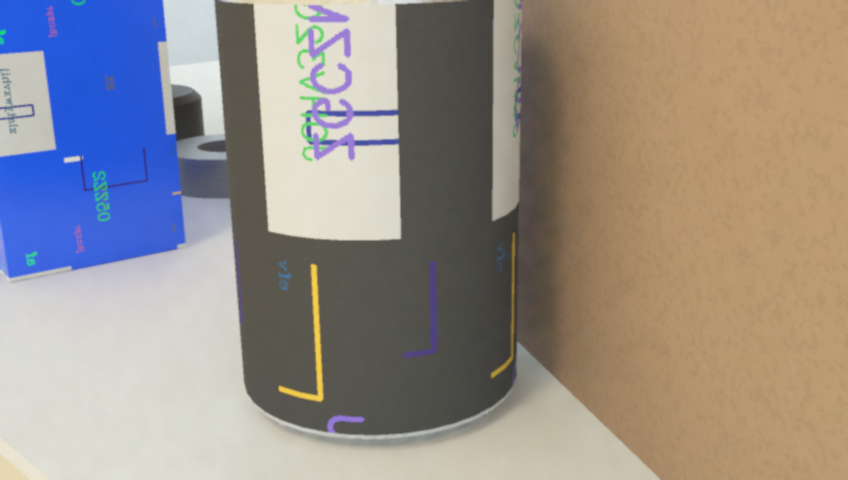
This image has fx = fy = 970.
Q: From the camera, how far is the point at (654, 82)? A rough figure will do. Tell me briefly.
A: Estimated at 205 mm.
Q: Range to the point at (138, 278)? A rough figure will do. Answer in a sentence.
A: The point at (138, 278) sits about 357 mm away.
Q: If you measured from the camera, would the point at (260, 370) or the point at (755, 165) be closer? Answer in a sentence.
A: The point at (755, 165) is nearer.
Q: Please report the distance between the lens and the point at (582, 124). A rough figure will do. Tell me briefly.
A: 239 mm or so.
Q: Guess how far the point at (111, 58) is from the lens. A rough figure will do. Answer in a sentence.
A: The camera is 356 mm from the point at (111, 58).
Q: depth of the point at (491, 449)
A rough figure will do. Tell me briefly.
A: Maybe 235 mm.
